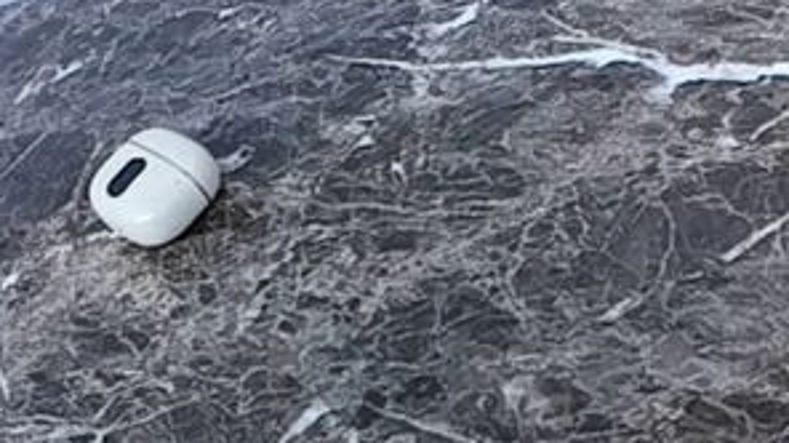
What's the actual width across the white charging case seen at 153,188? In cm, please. ~4.4 centimetres
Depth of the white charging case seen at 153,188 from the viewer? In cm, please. ~32.6 centimetres
